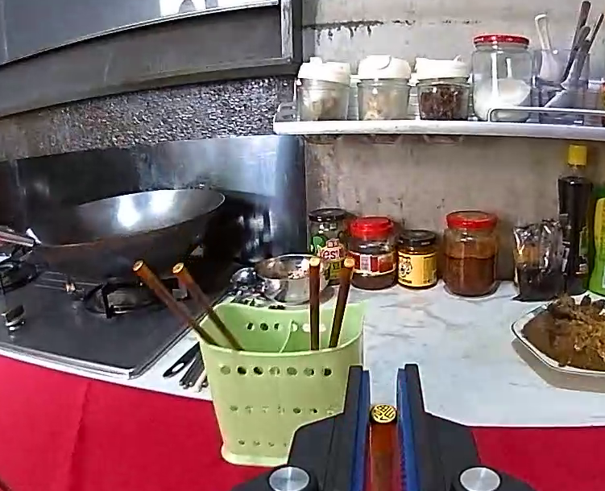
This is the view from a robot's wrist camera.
direct distance the surface at 176,419–the surface at 355,427: 480 millimetres
direct distance the surface at 585,413–the surface at 335,370: 293 millimetres
direct distance the surface at 348,138–the surface at 237,192: 243 millimetres
estimated depth of the surface at 348,138: 864 millimetres
the surface at 335,370 camera distance: 400 millimetres
nearer to lens (the surface at 585,413 / the surface at 237,192): The surface at 585,413
the surface at 231,115 depth: 918 millimetres
